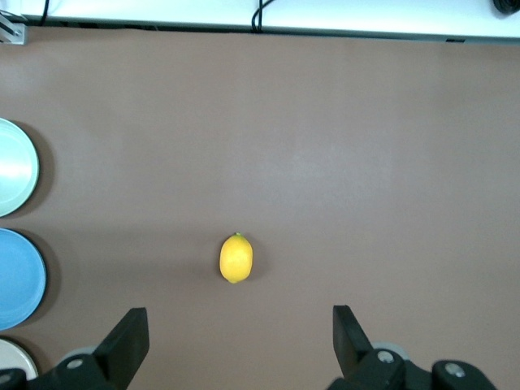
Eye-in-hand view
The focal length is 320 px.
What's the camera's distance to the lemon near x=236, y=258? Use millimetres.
approximately 560 mm
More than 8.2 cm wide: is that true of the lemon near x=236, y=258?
no
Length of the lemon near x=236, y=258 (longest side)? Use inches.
approximately 3.5 in
